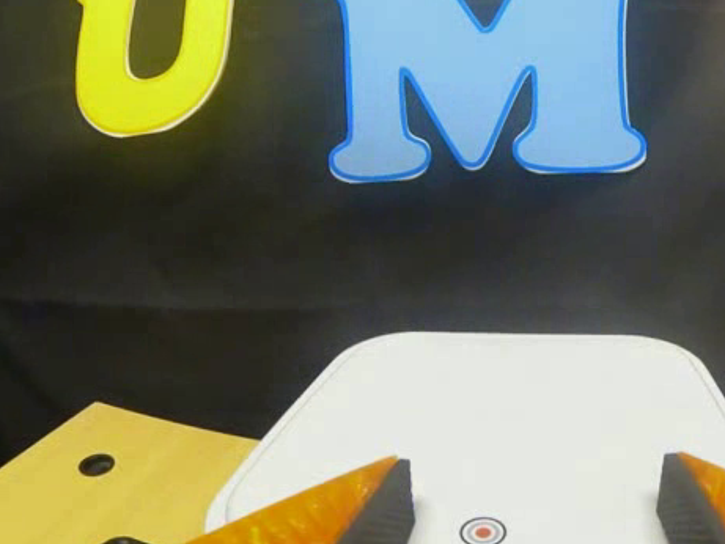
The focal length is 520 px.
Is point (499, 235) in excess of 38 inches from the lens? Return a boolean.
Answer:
False
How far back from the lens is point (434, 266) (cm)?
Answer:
About 52.3 centimeters from the camera.
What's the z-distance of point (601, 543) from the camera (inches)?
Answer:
The depth is 4.8 inches.
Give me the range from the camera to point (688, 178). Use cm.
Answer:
It's roughly 42.0 centimeters from the lens.
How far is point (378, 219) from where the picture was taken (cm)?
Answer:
That's 52.5 centimeters.
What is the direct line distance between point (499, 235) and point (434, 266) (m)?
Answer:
Best guess: 0.078 meters.
